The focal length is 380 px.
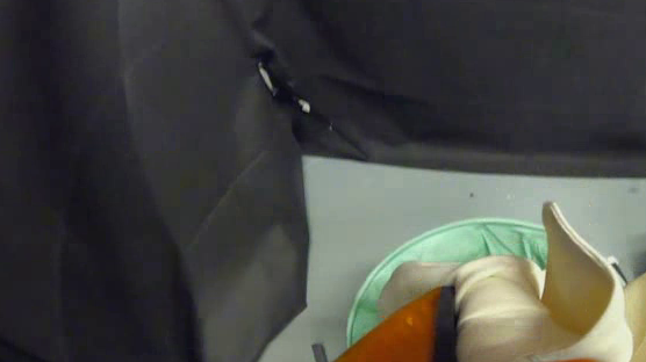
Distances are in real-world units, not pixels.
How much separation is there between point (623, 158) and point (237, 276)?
1167mm

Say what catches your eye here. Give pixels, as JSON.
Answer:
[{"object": "green hamper", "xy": [460, 244]}]

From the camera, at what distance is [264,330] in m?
0.919

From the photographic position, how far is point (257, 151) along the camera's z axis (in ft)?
3.054

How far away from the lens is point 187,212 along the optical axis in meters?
0.756

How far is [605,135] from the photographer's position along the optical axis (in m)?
0.814

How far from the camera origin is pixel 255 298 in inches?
35.49

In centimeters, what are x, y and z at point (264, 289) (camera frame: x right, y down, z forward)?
(-16.9, 31.5, 92.8)

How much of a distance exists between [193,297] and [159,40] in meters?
0.579

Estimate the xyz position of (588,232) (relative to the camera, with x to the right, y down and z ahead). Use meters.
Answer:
(0.749, 0.204, 0.877)

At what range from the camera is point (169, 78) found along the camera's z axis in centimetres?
67.0

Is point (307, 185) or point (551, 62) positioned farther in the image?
point (307, 185)

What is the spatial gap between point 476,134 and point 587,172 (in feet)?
1.334

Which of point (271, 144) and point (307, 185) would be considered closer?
point (271, 144)

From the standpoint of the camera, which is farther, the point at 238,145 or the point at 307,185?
the point at 307,185

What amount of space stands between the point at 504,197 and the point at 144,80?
1.005 m

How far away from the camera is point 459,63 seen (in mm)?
749

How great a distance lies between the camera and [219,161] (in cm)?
82.4
